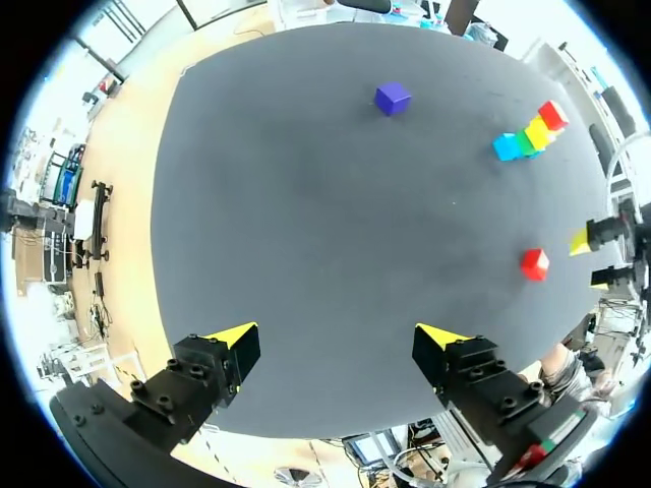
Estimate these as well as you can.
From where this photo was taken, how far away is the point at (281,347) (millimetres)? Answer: Somewhere near 212 mm.
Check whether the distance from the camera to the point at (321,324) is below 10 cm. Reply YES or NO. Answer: NO
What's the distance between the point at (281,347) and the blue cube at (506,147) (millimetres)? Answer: About 379 mm apart.
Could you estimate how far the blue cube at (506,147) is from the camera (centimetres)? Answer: The camera is 19.6 cm from the blue cube at (506,147).
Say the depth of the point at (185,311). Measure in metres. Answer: Somewhere near 0.218 m.
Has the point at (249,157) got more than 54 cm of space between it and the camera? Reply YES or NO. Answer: NO
